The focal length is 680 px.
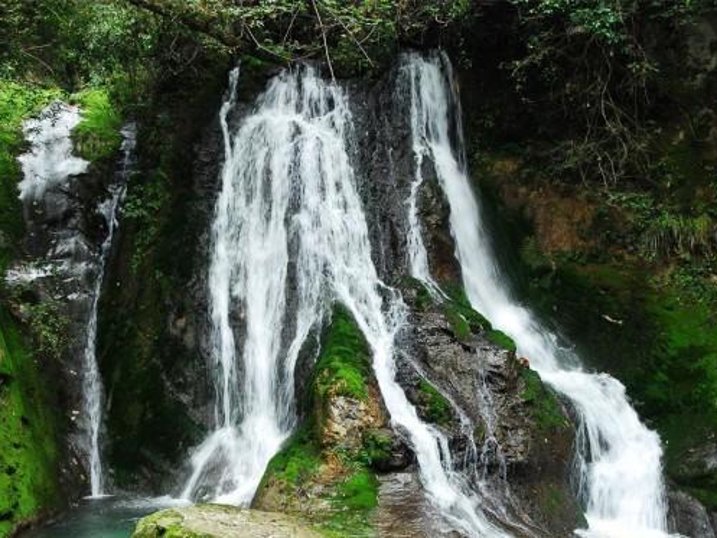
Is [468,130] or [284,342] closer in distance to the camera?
[284,342]

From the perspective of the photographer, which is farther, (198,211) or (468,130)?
(468,130)

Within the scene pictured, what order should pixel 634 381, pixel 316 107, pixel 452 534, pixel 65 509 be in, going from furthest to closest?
pixel 316 107 > pixel 634 381 > pixel 65 509 > pixel 452 534

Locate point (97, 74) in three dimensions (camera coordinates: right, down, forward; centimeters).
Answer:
(-504, -376, 1301)

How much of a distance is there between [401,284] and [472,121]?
4.67m

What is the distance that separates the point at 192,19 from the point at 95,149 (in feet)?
9.59

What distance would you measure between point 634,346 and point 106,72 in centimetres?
1057

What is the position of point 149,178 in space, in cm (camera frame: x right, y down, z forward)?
(-355, -154, 1146)

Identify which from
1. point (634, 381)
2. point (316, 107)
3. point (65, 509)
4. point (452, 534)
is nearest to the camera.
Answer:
point (452, 534)

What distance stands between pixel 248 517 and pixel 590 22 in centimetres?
933

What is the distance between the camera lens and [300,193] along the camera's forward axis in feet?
36.1

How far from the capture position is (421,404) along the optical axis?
26.2ft

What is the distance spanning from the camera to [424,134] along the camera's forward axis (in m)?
12.5

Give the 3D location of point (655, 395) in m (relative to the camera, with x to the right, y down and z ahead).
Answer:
(4.28, 1.83, 9.88)

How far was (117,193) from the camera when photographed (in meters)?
11.5

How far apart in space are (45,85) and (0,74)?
4.75m

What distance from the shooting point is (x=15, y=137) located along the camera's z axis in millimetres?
11501

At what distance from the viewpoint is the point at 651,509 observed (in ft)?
27.5

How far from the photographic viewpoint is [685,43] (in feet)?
38.9

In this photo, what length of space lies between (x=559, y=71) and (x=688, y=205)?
328 centimetres

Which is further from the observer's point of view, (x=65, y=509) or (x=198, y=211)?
(x=198, y=211)

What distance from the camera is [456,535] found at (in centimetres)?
608

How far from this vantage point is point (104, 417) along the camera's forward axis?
9.49 metres
